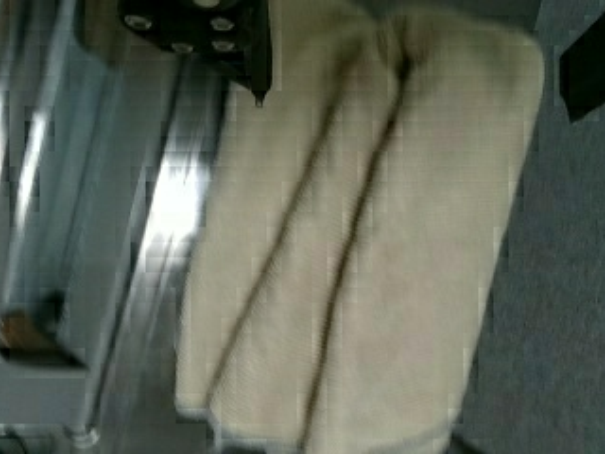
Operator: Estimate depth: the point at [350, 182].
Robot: 0.210 m
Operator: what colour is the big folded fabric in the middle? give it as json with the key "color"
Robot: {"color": "beige"}
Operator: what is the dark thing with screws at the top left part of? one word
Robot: gripper
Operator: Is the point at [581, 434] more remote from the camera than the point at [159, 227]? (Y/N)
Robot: Y
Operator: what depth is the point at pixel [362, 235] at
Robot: 0.209 m
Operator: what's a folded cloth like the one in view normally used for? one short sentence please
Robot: it's normally used for drying or wiping things.
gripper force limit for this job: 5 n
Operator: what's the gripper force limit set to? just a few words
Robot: 5 n
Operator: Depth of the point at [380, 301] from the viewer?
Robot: 0.216 m
